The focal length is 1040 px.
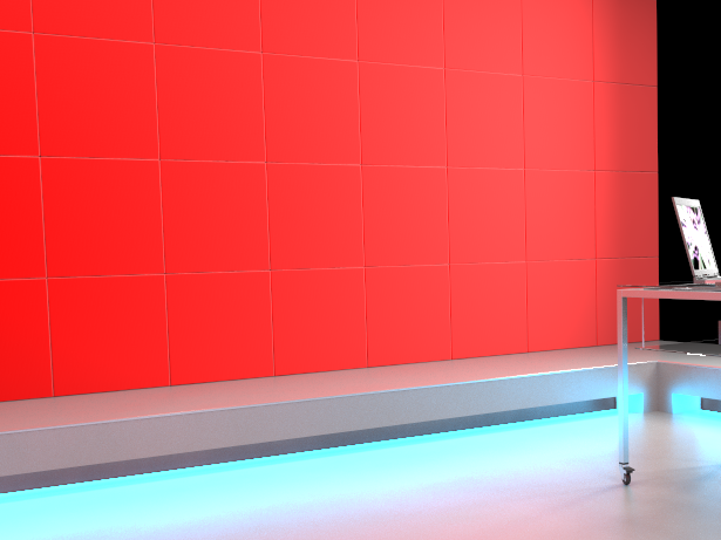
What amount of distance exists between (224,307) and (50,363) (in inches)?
31.3

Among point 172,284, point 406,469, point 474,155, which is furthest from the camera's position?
point 474,155

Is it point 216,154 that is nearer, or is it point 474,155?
point 216,154

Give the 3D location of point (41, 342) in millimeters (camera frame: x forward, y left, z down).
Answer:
(4426, 1321, 306)

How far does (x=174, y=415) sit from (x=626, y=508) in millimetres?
1680

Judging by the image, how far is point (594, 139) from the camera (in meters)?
5.85

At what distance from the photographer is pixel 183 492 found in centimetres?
366

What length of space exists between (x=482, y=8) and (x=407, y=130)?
80 centimetres

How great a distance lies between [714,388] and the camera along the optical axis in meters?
4.70

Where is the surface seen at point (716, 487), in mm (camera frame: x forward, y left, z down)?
(3392, -1200, 733)

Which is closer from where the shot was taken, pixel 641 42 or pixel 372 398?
pixel 372 398

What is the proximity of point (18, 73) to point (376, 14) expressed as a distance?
5.66 feet

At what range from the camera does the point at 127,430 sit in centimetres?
378

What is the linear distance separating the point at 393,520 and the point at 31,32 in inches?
102

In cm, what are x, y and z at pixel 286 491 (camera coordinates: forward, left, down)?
(361, 26, 77)

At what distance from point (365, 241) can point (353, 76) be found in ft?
2.62

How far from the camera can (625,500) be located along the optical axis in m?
3.27

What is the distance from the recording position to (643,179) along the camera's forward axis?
603 cm

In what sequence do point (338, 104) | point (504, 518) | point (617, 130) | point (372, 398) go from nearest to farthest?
point (504, 518) < point (372, 398) < point (338, 104) < point (617, 130)

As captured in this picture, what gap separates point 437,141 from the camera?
17.6 feet

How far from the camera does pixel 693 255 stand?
3294 mm

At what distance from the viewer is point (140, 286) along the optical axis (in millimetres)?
4624

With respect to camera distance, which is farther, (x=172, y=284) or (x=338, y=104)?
(x=338, y=104)
